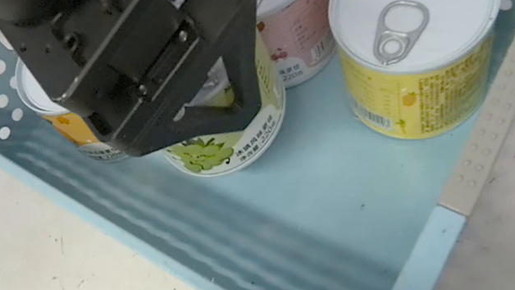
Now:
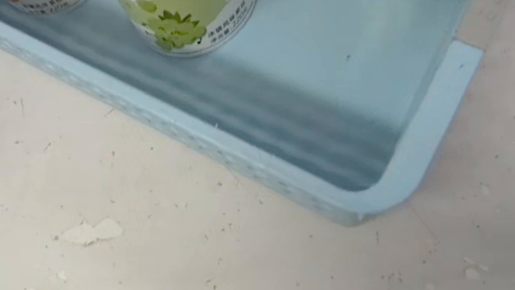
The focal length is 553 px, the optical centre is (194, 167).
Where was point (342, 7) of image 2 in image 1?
[357, 158]
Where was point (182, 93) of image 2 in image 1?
[205, 237]
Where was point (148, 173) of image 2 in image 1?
out of view
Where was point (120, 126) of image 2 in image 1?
[147, 267]
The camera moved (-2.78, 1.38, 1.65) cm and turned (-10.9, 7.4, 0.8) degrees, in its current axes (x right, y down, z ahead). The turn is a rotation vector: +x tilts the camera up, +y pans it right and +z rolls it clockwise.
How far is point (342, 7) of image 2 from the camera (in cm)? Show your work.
Match in image 1: (357, 158)
Lens distortion: small, but non-square pixels can throw off triangulation
Depth by eye ≈ 28.8 cm
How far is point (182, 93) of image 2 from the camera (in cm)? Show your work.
Match in image 1: (205, 237)
Lens distortion: small
Without the rotation = (205, 237) rotated by (10.9, -7.4, -0.8) degrees = (134, 132)
Parallax in x = 134 - 182 = -48 px
Pixels from centre = 134 - 194 = -60 px
Depth = (focal length · move right - pixels from centre · move ahead) / parallax = (553 · (-2.78) - (-60) · 1.65) / (-48) = (-1537.34 - (-99)) / (-48) = -1438.34 / (-48) = 30.0 cm
